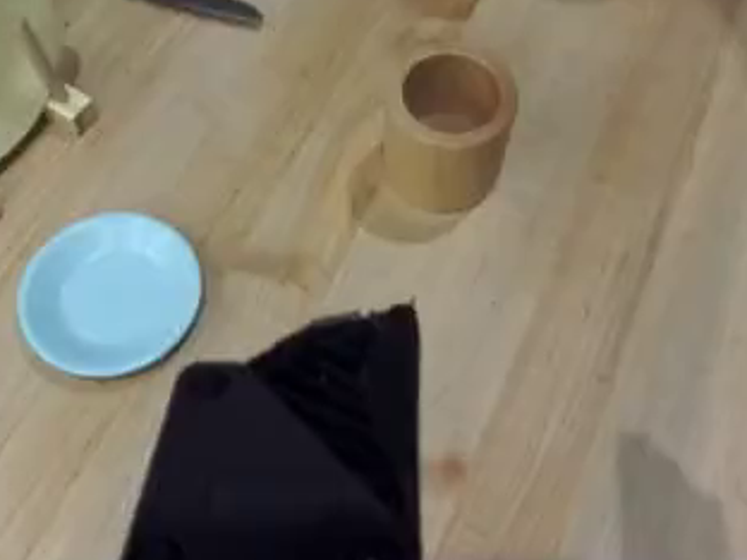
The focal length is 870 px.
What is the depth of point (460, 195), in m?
0.411
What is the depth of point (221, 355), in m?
0.385
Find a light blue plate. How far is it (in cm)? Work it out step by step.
Pixel: (111, 276)
Opposite edges: (20, 295), (199, 295)
Size in the image = 199 - 20 = 179 px
Actual size ~ 7.7 cm
Depth = focal length * actual size / size in the image = 870 * 7.7 / 179 = 37.4 cm
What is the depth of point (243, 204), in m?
0.419
